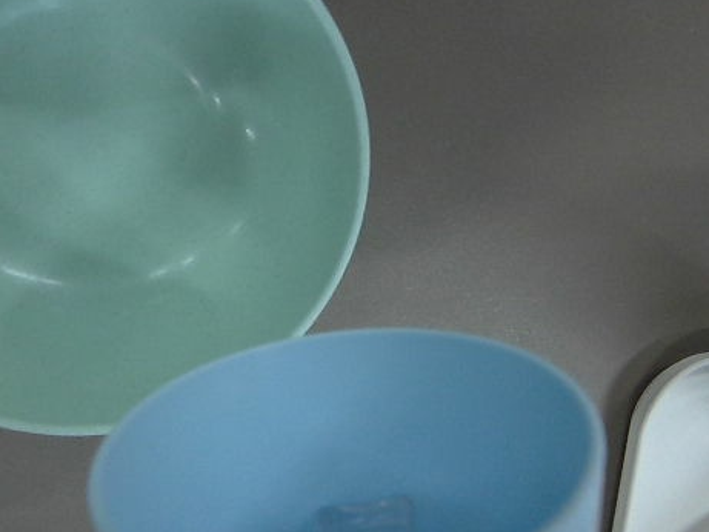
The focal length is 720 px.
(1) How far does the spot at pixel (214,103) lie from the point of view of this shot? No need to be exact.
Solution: From where the picture was taken, the spot at pixel (214,103) is about 225mm away.
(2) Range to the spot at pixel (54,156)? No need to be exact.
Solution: The spot at pixel (54,156) is at a depth of 213mm.
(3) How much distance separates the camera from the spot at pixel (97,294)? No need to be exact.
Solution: From the viewpoint of this photo, the spot at pixel (97,294) is 226mm away.
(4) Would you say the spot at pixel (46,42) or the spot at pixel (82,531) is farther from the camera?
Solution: For the spot at pixel (46,42) versus the spot at pixel (82,531), the deeper object is the spot at pixel (82,531).
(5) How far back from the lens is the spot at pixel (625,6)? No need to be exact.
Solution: The camera sees the spot at pixel (625,6) at a depth of 273mm.
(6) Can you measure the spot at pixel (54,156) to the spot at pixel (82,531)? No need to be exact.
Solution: The distance separating the spot at pixel (54,156) and the spot at pixel (82,531) is roughly 132mm.
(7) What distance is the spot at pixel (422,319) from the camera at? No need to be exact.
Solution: Seen from the camera, the spot at pixel (422,319) lies at a depth of 277mm.
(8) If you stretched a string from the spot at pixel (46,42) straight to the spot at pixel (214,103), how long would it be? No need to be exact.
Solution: The spot at pixel (46,42) and the spot at pixel (214,103) sit about 52mm from each other.
